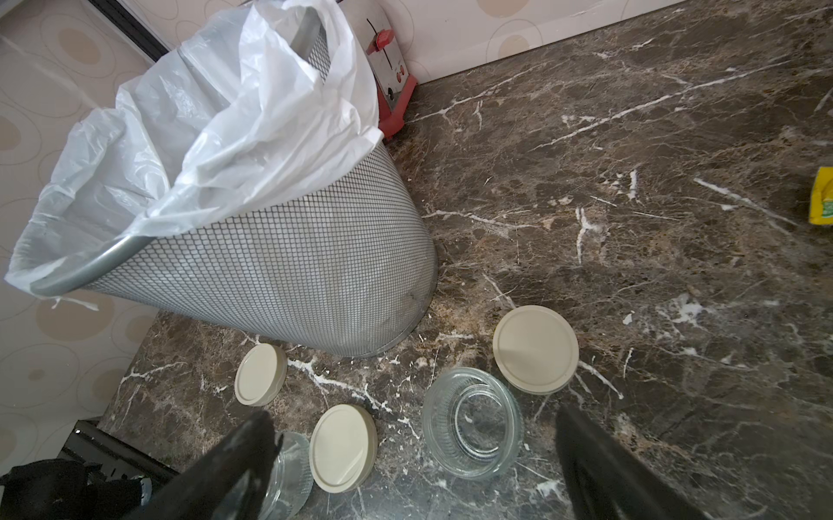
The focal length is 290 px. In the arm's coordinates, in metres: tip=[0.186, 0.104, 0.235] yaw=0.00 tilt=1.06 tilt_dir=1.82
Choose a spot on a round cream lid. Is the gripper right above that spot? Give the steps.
Round cream lid: at (533, 342)
Going straight down, the gripper lands at: (505, 438)
Gap right in the image ~ 0.032 m
Gap up in the image ~ 0.078 m
Image right, in the arm's axes = (cos(yaw), sin(yaw)) = (cos(0.00), sin(0.00)) = (1.000, 0.000)
Image up, in the arm's axes = (-sin(yaw), cos(yaw)) = (0.000, 1.000)
Move = gap right * image right + gap up * image up = 0.032 * (1.000, 0.000) + 0.078 * (0.000, 1.000) = (0.032, 0.078) m
New position = tip + move = (0.186, 0.104) + (0.032, 0.078) = (0.218, 0.182) m
Length of the move = sqrt(0.032**2 + 0.078**2) = 0.084 m
Lined up (within 0.02 m)? 0.084 >= 0.02, so no
